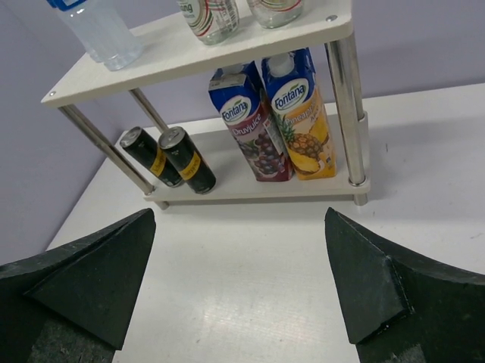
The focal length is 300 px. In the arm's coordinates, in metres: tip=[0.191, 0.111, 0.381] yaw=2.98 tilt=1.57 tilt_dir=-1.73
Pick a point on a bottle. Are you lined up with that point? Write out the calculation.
Bottle: pixel (213, 19)
Going straight down, the gripper lands at: (342, 351)
Gap right in the image ≈ -0.045 m
Gap up in the image ≈ 0.290 m
Image right, in the arm's axes = (cos(yaw), sin(yaw)) = (cos(2.98), sin(2.98)) = (-0.987, 0.161)
Image up, in the arm's axes = (-sin(yaw), cos(yaw)) = (-0.161, -0.987)
Move = gap right · image right + gap up · image up = -0.045 · (-0.987, 0.161) + 0.290 · (-0.161, -0.987) = (-0.002, -0.293) m
Goal = tip + move = (0.191, 0.111) + (-0.002, -0.293) = (0.189, -0.182) m
Distance to move = √((-0.002)² + (-0.293)²) = 0.293 m
Lined up (within 0.02 m)? 0.293 ≥ 0.02, so no
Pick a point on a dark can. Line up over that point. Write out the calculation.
Dark can: pixel (179, 147)
Going straight down, the gripper lands at: (342, 351)
Gap right in the image ≈ -0.201 m
Gap up in the image ≈ 0.296 m
Image right, in the arm's axes = (cos(yaw), sin(yaw)) = (cos(2.98), sin(2.98)) = (-0.987, 0.161)
Image up, in the arm's axes = (-sin(yaw), cos(yaw)) = (-0.161, -0.987)
Move = gap right · image right + gap up · image up = -0.201 · (-0.987, 0.161) + 0.296 · (-0.161, -0.987) = (0.151, -0.325) m
Goal = tip + move = (0.191, 0.111) + (0.151, -0.325) = (0.342, -0.214) m
Distance to move = √(0.151² + (-0.325)²) = 0.358 m
Lined up before moving (within 0.02 m)? 0.358 ≥ 0.02, so no
